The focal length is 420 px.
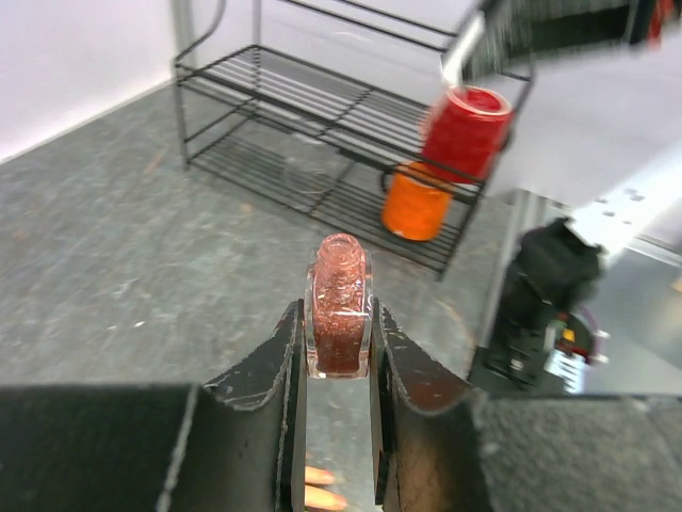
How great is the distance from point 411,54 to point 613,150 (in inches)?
14.43

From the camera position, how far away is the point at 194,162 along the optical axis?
2.182ft

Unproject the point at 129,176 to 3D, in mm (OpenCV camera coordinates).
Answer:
(-326, -121, 621)

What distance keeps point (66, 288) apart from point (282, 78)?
1.821 feet

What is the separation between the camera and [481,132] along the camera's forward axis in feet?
1.499

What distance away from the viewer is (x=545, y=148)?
72.0cm

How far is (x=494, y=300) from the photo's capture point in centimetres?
57.2

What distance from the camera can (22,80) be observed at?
23.97 inches

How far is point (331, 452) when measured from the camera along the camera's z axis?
1.316 feet

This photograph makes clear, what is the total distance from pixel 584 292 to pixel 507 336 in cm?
11.3

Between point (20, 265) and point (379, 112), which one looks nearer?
point (20, 265)

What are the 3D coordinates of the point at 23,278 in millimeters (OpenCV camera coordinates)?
(-371, 25, 475)

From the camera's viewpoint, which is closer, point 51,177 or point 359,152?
point 51,177

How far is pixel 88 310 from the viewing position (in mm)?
461

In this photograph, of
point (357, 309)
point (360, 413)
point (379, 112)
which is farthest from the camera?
point (379, 112)

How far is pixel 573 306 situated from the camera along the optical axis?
452 millimetres

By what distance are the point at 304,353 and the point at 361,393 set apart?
342 mm
